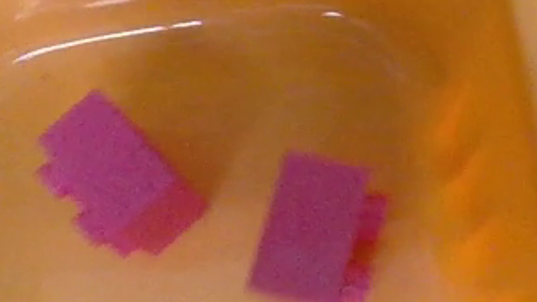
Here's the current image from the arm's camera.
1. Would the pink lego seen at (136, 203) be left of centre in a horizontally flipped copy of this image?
No
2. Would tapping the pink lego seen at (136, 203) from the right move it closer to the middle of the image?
No
